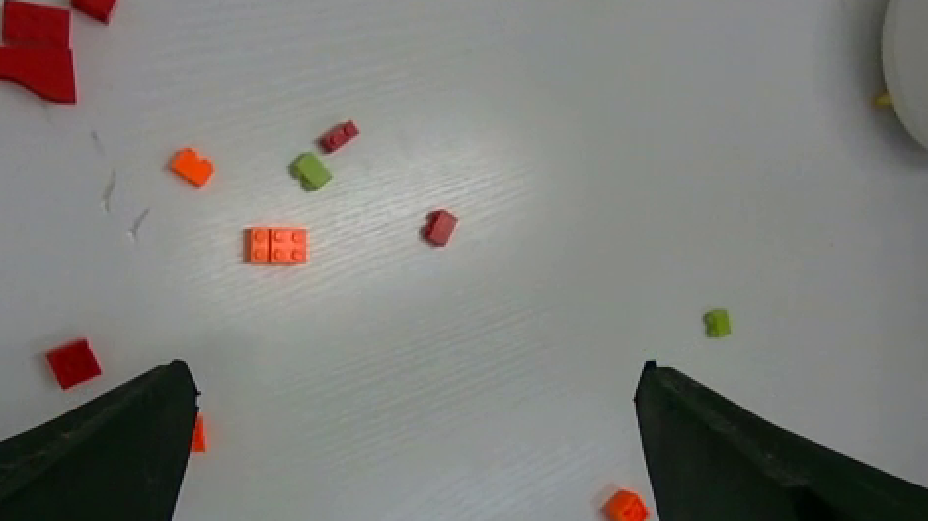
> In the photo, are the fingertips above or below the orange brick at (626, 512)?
above
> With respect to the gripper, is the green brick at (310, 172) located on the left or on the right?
left
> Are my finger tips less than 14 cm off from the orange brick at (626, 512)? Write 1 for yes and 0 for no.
0
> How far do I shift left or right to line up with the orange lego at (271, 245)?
left by 7.0 cm
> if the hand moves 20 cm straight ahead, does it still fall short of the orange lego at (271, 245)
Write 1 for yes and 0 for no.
0
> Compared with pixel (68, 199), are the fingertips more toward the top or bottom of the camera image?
bottom
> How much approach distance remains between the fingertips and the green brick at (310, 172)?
18.6 cm
